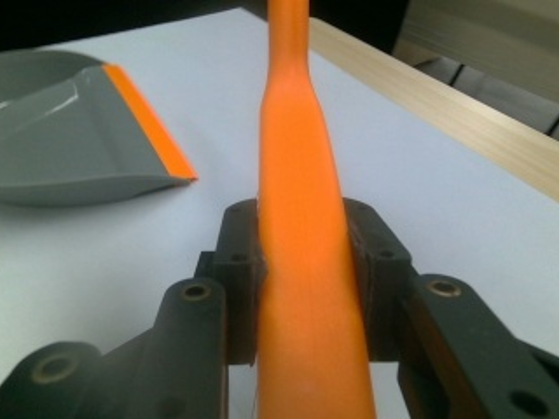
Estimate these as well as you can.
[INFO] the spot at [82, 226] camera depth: 19.8 cm
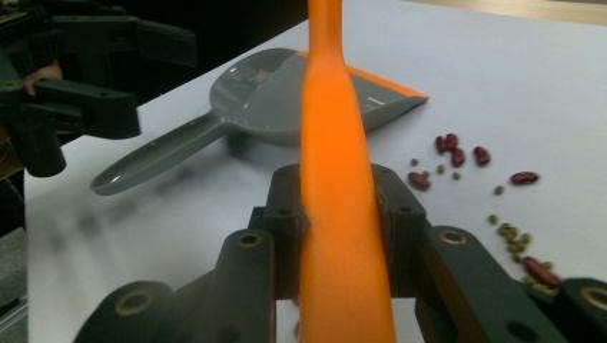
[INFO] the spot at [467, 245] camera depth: 6.5 cm
